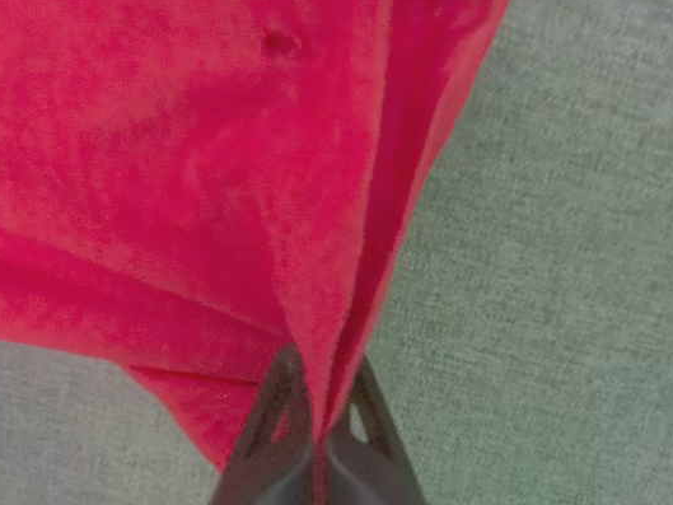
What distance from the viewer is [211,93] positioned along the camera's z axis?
11.4 centimetres

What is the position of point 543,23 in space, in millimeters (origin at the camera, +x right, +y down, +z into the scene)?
(36, -40, 114)

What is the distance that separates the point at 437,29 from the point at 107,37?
58mm

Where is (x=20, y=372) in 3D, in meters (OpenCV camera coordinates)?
(-0.067, 0.025, 0.128)

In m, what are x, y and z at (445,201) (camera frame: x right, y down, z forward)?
(0.020, -0.010, 0.119)

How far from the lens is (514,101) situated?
0.116 meters

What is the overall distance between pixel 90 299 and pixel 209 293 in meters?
0.024

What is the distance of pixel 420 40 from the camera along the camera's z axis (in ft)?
0.363

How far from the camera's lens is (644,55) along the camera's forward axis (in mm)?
114

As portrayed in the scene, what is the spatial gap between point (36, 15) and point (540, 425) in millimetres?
124

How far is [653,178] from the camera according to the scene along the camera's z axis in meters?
0.118

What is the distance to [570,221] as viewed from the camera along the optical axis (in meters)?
0.119

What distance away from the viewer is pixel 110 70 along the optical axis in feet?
0.374

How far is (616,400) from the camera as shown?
126 mm

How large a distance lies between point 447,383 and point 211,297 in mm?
50

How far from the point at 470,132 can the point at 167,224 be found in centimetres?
5.9

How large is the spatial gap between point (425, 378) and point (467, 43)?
0.206 feet

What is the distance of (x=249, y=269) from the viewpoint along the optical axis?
118 mm
